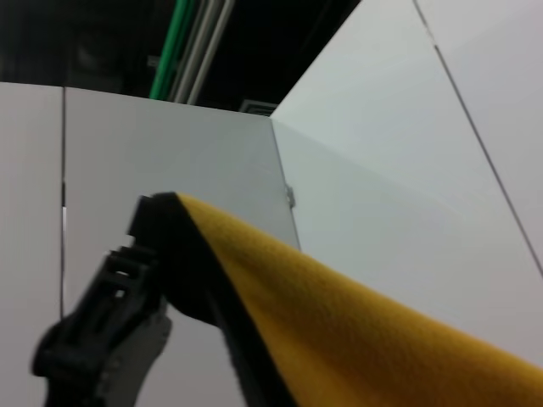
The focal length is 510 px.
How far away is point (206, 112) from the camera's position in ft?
3.293

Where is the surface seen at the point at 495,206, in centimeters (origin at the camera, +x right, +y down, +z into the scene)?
(26.7, 0.2, 63.5)

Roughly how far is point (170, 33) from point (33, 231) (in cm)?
181.9

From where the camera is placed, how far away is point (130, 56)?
2.819 m

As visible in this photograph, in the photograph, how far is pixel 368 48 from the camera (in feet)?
2.741

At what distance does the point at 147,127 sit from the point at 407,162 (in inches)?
18.29

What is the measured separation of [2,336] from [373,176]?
1.880 ft

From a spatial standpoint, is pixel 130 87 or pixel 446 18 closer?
pixel 446 18

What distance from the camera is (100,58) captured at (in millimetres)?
2779

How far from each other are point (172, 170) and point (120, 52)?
2146 mm

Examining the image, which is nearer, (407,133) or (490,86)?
(490,86)

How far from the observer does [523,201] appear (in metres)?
0.603

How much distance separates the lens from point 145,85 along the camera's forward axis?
2855mm

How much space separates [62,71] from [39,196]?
7.245ft

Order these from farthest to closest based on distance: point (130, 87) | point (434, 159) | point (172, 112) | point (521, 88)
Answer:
point (130, 87), point (172, 112), point (434, 159), point (521, 88)

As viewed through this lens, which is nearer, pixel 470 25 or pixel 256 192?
pixel 470 25

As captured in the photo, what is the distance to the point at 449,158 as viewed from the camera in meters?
0.696

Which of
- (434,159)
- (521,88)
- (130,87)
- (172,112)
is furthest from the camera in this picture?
(130,87)

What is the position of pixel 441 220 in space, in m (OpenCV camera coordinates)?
(0.223, 0.021, 0.702)

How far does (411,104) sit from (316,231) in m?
0.287

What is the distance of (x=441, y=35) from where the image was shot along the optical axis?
711 mm

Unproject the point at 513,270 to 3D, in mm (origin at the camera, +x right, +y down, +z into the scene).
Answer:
(277, 78, 609)

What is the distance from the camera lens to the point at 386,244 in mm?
786
